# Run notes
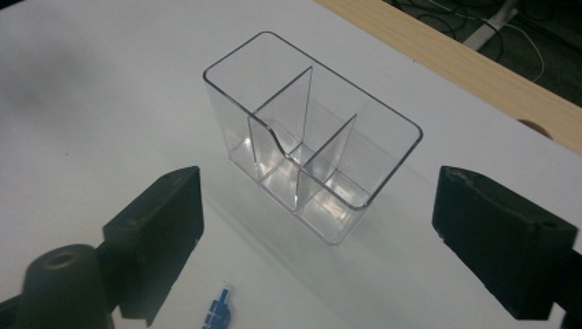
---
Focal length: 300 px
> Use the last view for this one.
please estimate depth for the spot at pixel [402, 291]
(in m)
about 0.22 m
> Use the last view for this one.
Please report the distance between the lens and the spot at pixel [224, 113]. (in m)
about 0.19 m
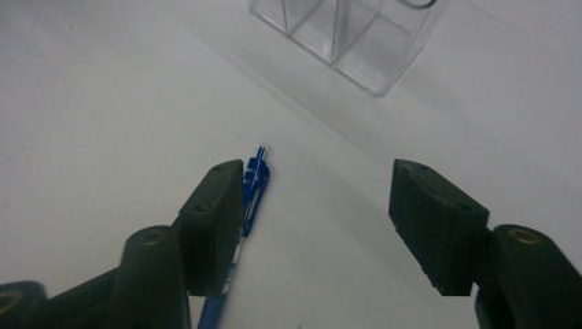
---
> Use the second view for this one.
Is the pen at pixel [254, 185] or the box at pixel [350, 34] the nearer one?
the box
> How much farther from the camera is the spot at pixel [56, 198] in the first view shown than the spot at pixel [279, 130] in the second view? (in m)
0.04 m
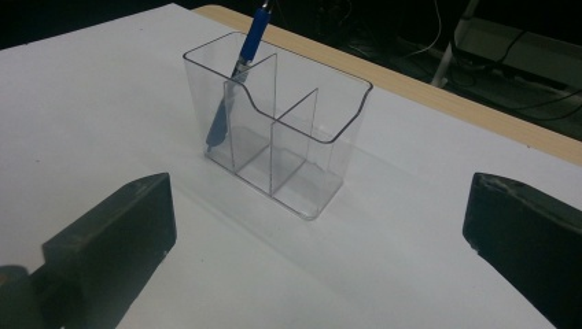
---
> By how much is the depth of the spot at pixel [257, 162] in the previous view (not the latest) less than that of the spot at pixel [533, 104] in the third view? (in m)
1.39 m
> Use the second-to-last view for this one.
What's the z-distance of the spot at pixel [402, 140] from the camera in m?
about 0.20 m
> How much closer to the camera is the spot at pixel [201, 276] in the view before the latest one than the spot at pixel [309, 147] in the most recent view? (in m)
0.12 m
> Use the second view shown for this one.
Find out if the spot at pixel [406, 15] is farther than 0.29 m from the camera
no
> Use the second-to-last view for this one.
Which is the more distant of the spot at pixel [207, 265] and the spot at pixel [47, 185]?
the spot at pixel [47, 185]
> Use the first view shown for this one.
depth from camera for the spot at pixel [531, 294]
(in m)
about 0.06 m
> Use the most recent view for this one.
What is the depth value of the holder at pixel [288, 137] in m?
about 0.19 m
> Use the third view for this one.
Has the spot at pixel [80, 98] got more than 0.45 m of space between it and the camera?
no
